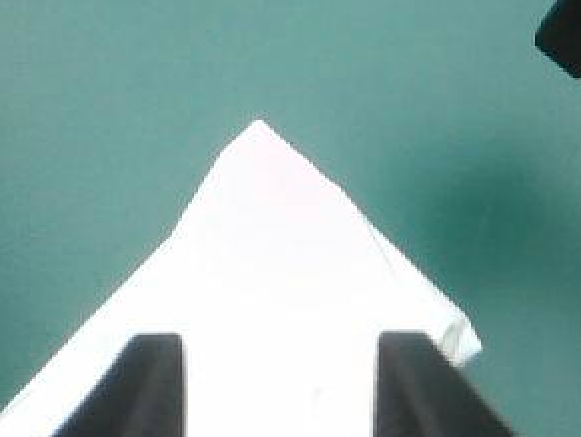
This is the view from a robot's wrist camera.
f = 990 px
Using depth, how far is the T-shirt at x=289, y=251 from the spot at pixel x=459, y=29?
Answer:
roughly 154mm
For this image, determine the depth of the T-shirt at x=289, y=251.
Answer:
The camera is 462mm from the T-shirt at x=289, y=251.
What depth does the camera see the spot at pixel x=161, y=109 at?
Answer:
Estimated at 492mm.
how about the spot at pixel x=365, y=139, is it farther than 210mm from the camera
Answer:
yep
